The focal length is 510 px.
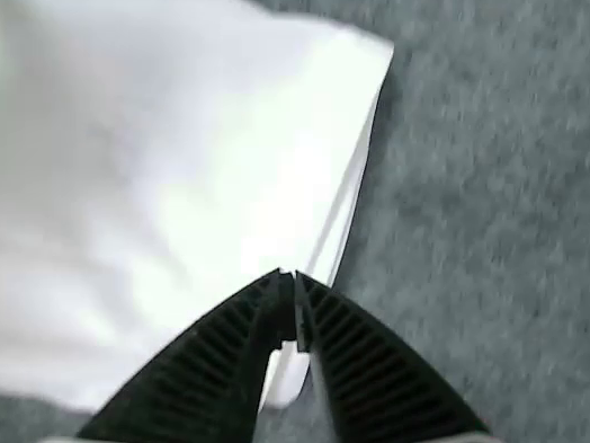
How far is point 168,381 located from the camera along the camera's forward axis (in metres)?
0.094

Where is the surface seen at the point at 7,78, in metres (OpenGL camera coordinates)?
(-0.095, 0.047, -0.173)

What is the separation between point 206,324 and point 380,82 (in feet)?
0.379

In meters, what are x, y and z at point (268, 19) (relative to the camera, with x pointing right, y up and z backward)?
(-0.009, 0.069, -0.178)

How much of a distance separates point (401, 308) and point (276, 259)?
2.11 inches

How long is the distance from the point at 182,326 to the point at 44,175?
0.236 feet

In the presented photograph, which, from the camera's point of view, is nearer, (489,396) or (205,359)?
(205,359)

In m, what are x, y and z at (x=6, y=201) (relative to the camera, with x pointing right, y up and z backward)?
(-0.099, 0.007, -0.179)

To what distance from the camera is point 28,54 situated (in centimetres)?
17.2

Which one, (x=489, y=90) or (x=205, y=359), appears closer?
(x=205, y=359)

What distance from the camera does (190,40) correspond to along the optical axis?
176 millimetres

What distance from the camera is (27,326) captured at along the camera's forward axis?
18.7cm

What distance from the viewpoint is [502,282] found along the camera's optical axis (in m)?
0.203

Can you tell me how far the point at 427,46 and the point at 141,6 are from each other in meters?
0.100

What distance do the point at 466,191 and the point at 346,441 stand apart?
13.6 cm

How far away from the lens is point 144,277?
188 mm

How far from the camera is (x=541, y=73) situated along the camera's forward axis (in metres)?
0.192

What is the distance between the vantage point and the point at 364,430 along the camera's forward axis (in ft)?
0.273

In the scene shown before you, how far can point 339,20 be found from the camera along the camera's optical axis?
180 mm

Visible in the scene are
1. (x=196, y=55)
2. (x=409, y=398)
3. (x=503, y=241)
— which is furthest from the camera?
(x=503, y=241)

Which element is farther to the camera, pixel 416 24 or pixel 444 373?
pixel 444 373

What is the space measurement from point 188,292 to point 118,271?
0.026 metres

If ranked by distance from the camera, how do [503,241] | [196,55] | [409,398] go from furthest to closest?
[503,241] → [196,55] → [409,398]
